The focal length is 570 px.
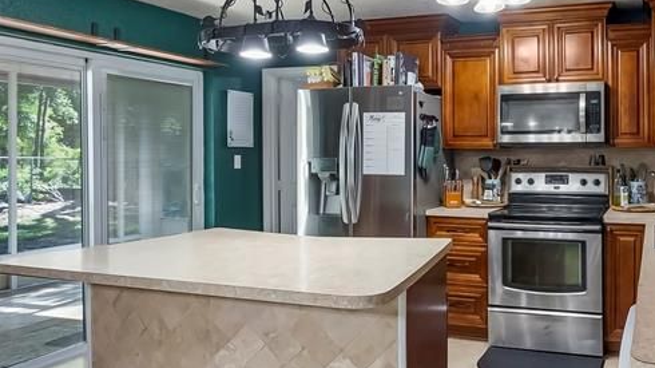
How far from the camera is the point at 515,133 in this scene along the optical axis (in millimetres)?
3823

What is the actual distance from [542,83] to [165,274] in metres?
2.85

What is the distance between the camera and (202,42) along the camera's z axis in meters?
2.37

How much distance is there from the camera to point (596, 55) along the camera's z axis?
141 inches

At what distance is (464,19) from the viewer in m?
4.31

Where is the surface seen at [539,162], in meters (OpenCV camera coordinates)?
(1.63, -0.17, 4.09)

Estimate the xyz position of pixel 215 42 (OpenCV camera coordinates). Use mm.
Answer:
(-386, -532, 2314)

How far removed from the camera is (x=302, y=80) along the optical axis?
17.4 feet

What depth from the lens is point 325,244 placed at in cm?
248

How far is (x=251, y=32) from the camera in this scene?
2.20 m

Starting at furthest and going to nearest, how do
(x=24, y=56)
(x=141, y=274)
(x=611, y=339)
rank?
(x=24, y=56) → (x=611, y=339) → (x=141, y=274)

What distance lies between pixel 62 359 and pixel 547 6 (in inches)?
154

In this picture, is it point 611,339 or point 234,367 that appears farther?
point 611,339

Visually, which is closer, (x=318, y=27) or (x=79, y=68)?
(x=318, y=27)

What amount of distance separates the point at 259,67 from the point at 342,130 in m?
1.60

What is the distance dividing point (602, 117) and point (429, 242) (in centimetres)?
193

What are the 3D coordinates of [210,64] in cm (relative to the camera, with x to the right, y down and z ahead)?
(-84, -93, 481)

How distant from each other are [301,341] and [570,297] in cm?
213

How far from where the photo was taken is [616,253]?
10.6ft

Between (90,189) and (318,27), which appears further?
(90,189)

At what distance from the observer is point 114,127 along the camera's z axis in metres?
4.36

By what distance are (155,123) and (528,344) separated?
3160 mm

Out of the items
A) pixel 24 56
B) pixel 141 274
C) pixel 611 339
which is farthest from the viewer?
pixel 24 56
